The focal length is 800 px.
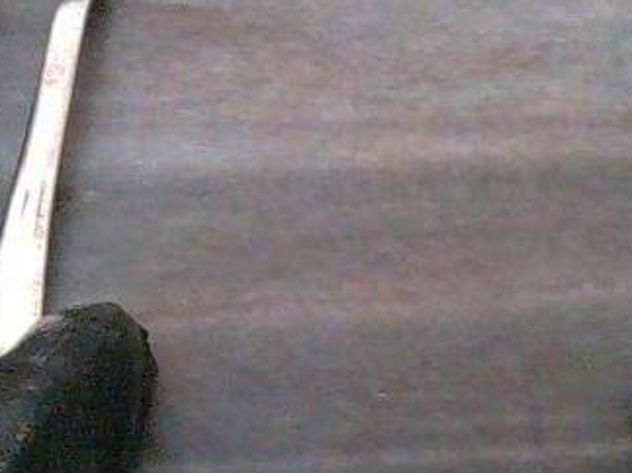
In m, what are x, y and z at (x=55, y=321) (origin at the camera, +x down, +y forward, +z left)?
(0.010, 0.087, 0.029)

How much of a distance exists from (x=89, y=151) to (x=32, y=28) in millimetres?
32

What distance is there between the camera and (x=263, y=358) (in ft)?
0.343

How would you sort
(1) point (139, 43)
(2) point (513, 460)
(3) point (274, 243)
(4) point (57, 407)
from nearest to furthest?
(4) point (57, 407) → (2) point (513, 460) → (3) point (274, 243) → (1) point (139, 43)

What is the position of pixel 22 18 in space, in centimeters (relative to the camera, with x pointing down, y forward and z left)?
(-3.9, 14.5, 5.2)

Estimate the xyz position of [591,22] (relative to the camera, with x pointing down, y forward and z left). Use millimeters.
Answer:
(-41, 155, -53)

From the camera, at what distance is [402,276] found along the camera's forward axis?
0.375 ft

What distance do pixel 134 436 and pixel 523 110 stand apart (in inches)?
3.39

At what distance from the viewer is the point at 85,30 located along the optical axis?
14.4 centimetres

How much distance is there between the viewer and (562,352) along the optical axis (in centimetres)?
10.7

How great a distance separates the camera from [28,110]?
5.14 inches

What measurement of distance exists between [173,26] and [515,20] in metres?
0.064

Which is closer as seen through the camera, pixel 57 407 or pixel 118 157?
pixel 57 407

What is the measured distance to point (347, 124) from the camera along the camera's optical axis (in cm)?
13.3

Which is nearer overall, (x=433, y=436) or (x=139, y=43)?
(x=433, y=436)

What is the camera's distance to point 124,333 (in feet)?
0.296

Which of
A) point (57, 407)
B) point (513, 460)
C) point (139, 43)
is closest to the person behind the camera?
point (57, 407)

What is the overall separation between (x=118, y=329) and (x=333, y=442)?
1.18 inches

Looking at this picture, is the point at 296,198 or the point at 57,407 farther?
the point at 296,198

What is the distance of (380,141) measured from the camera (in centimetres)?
13.1

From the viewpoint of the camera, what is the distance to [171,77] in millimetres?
138

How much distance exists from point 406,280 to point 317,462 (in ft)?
0.101

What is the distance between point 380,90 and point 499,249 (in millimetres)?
38
